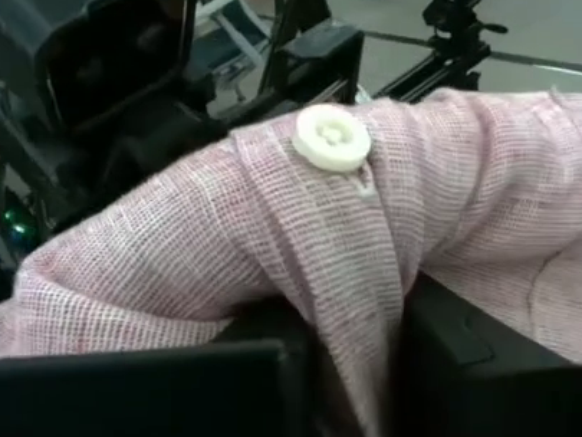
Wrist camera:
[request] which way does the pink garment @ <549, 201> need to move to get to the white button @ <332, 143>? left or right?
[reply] left
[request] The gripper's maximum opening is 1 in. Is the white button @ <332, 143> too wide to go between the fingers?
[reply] no
